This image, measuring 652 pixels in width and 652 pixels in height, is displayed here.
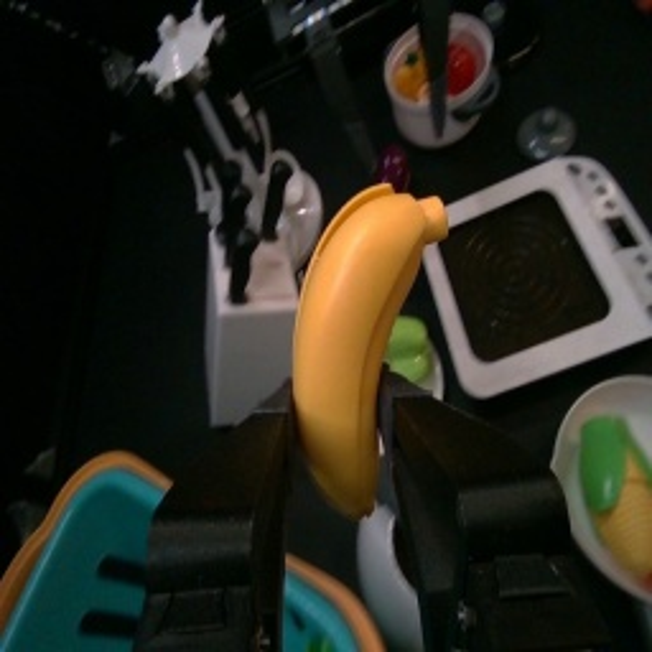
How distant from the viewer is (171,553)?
6.9 cm

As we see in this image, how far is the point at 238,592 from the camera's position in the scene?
2.73 inches

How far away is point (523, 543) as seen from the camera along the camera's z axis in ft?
0.234

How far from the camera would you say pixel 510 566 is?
7.1 centimetres
